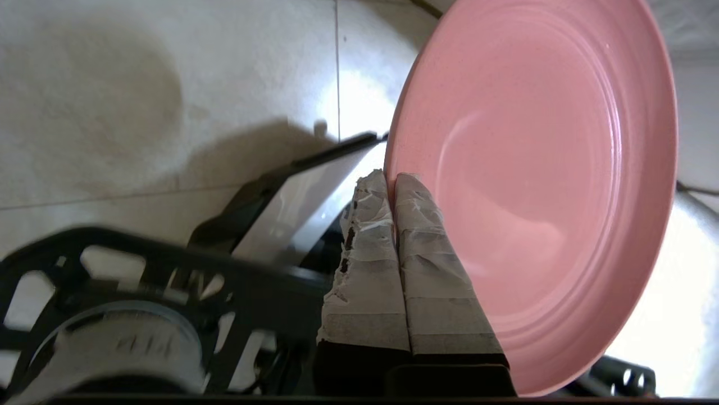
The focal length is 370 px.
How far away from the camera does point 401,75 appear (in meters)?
0.743

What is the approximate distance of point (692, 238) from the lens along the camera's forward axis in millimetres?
1345

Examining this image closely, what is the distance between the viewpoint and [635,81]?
183 millimetres

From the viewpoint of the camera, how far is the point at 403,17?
0.706 metres

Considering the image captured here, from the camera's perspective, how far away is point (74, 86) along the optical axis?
0.543 meters

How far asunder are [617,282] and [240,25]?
2.076 feet

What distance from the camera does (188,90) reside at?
602mm

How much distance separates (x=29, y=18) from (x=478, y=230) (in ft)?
2.203

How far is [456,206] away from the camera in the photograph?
0.561 ft

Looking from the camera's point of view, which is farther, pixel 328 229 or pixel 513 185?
pixel 328 229

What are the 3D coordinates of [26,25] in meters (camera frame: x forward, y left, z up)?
(0.506, 0.464, 0.254)

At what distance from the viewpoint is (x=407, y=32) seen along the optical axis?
719mm

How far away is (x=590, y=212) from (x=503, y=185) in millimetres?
64

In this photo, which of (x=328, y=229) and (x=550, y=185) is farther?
(x=328, y=229)

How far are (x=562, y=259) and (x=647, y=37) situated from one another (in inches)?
4.53

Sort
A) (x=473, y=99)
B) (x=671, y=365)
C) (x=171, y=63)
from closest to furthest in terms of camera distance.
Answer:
(x=473, y=99), (x=171, y=63), (x=671, y=365)

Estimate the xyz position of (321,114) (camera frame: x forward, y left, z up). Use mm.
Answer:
(697, 74, 179)

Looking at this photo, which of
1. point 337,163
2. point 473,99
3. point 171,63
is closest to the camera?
point 473,99

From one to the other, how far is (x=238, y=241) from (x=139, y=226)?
10.51 inches

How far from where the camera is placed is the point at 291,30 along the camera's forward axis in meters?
0.638

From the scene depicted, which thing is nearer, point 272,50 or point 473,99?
point 473,99

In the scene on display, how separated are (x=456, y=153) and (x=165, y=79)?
1.900 ft

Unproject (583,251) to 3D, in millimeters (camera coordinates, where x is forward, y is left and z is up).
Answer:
(204, -125, -24)
